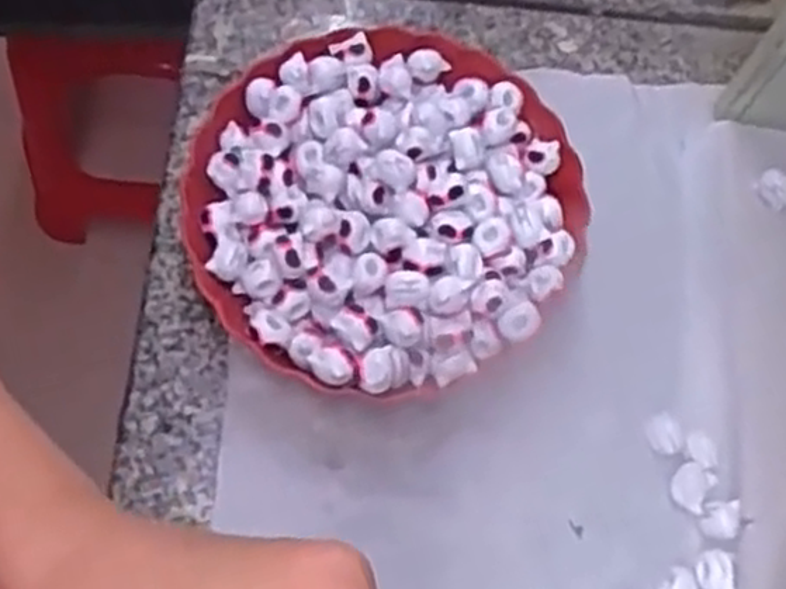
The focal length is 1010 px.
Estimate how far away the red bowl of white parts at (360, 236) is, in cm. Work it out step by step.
Edge pixels: (180, 213), (588, 213)
Real size ≈ 25.7 cm
Size in pixels = 588 − 180 = 408 px
Distance from the camera = focal length × real size ÷ size in pixels = 1010 × 25.7 ÷ 408 = 63.6 cm
